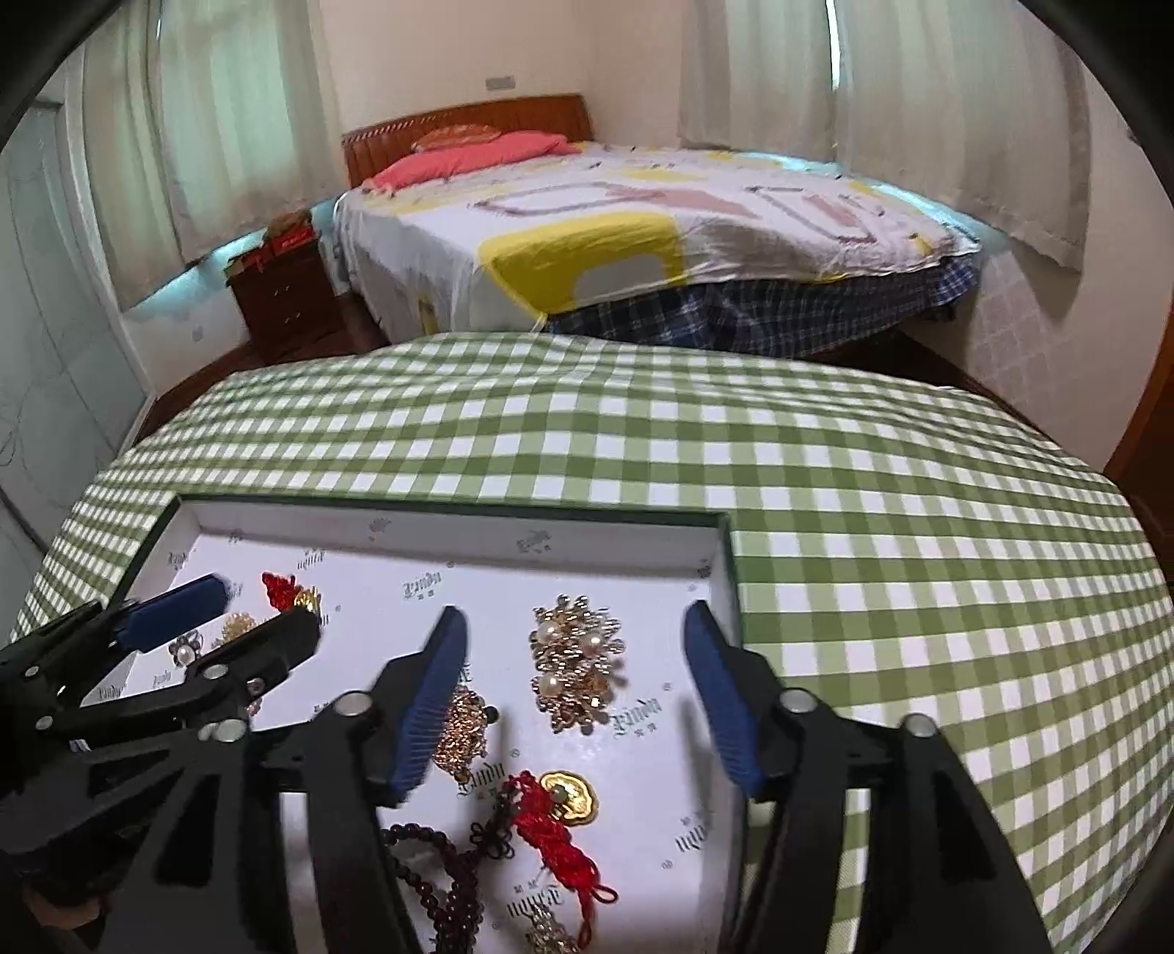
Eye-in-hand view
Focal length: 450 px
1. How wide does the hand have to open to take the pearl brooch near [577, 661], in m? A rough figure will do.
0.03 meters
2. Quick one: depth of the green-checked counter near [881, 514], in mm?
194 millimeters
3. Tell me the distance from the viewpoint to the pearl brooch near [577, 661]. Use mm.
163 millimeters
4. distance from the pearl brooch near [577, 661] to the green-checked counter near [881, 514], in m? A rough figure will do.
0.17 meters
